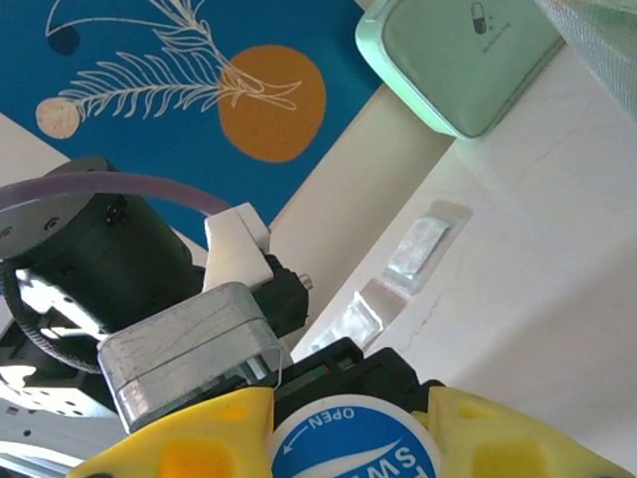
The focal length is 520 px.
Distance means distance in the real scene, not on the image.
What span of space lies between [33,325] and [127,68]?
0.514 m

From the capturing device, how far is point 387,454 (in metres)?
0.069

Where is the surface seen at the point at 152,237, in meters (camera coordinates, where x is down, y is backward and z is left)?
(-0.001, -0.213, 0.067)

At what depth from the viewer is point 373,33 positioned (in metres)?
0.638

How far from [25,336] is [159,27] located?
49.6cm

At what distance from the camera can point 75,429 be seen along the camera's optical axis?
1.447ft

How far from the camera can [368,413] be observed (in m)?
0.077

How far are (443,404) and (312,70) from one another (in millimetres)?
708

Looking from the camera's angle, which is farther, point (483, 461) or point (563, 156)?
point (563, 156)

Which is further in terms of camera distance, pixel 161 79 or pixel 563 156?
pixel 161 79

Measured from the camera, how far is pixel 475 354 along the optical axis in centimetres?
51.4

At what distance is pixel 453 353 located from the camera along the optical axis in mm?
536

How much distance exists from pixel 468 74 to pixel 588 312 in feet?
1.199

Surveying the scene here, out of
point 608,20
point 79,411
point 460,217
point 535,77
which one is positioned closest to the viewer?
point 79,411

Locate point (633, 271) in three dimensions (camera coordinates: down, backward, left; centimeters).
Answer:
(2.8, -43.4, -27.3)

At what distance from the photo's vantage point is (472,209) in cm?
64.9

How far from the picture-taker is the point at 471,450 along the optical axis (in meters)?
0.069

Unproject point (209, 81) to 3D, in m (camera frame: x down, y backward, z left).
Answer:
(-0.210, -0.695, 0.145)

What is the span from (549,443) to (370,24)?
0.655 metres

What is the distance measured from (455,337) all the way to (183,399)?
18.06 inches

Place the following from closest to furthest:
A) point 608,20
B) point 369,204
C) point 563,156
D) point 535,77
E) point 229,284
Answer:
point 229,284 → point 608,20 → point 563,156 → point 535,77 → point 369,204

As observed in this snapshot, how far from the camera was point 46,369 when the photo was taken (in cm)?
26.2

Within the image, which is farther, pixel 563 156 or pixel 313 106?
pixel 313 106
